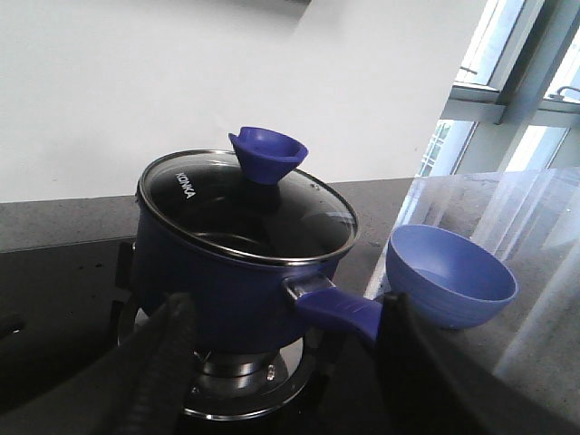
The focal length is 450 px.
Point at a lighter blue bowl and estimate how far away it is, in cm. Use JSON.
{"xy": [480, 290], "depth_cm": 54.6}
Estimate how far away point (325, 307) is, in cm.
26.1
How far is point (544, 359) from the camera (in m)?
0.516
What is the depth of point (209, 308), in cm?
29.2
